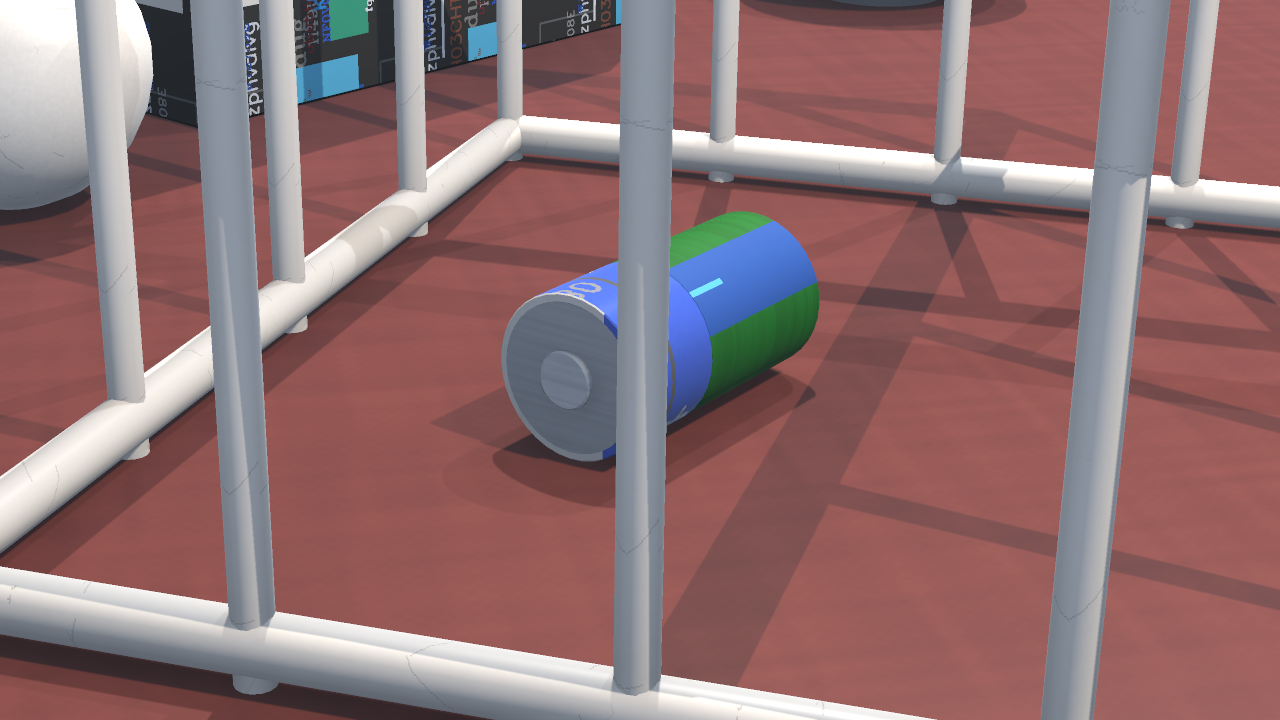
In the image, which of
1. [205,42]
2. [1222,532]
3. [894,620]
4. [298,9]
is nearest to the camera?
[205,42]

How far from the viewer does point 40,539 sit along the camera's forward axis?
29.0cm

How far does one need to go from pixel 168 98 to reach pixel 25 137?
9.0 cm

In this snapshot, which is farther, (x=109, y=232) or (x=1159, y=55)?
(x=109, y=232)

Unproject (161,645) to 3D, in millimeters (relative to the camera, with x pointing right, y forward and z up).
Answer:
(-57, 253, -34)

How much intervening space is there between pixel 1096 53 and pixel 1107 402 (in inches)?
14.67

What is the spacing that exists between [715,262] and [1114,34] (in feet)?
0.440

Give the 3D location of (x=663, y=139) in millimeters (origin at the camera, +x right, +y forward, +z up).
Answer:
(2, 215, 22)

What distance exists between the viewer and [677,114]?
19.72 inches

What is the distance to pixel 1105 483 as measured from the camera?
21.3 cm

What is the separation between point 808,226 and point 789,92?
10.6 centimetres

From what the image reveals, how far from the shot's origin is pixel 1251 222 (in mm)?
421

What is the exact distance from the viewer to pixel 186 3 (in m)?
0.473

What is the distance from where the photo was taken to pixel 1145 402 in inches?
13.44

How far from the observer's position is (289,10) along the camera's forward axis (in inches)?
13.59

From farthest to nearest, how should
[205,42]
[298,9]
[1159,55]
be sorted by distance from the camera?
[298,9] > [205,42] > [1159,55]

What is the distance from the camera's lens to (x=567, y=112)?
1.644ft

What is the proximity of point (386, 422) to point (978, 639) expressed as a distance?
105 mm

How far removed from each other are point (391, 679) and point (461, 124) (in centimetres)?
26.2

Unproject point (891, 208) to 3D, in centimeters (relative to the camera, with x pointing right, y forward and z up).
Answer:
(5.1, 43.5, 3.1)

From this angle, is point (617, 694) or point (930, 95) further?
point (930, 95)

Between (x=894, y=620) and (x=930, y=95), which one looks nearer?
(x=894, y=620)

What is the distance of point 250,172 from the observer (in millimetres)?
232
